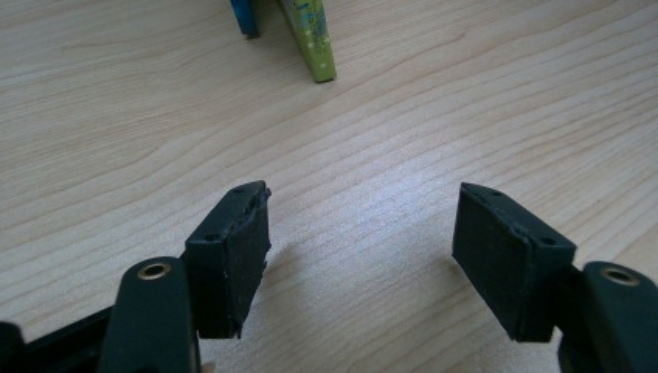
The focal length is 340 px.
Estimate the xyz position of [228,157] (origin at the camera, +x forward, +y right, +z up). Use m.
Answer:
(0.136, -0.041, 0.012)

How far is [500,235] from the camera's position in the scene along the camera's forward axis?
0.236 ft

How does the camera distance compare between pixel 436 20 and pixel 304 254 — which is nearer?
pixel 304 254

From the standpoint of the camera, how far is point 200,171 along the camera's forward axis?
133 mm

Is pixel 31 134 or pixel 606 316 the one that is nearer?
pixel 606 316

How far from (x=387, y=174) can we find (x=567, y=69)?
0.344ft

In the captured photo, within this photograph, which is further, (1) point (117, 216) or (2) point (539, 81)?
(2) point (539, 81)

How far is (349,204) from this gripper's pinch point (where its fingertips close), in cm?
0.9

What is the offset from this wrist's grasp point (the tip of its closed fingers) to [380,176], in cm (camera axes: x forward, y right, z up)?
(1.5, 1.0, 1.2)

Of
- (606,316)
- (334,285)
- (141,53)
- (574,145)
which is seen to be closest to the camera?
(606,316)

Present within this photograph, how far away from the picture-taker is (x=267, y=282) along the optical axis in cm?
10.9

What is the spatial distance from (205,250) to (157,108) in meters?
0.115

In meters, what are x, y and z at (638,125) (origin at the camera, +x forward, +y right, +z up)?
(0.136, 0.125, 0.025)

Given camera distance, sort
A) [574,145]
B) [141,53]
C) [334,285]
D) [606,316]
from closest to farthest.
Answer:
1. [606,316]
2. [334,285]
3. [574,145]
4. [141,53]

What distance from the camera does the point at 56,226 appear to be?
0.403 ft

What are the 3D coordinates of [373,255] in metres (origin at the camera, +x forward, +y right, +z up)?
(0.112, 0.014, -0.023)

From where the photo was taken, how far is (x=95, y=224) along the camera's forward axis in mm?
123

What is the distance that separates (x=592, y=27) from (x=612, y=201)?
107 millimetres

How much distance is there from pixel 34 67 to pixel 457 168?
21.3 cm

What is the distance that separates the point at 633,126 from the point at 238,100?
0.167m

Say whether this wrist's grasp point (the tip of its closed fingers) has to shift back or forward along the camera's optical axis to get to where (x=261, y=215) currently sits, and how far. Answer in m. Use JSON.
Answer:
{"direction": "back", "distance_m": 0.023}

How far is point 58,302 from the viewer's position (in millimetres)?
108

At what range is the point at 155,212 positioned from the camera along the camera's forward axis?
124mm

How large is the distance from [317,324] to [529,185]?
0.297ft

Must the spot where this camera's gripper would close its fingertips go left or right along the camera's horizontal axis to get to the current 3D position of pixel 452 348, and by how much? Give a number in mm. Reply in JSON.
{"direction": "right", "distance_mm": 26}

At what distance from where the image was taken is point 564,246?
0.200ft

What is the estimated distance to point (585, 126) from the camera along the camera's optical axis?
136mm
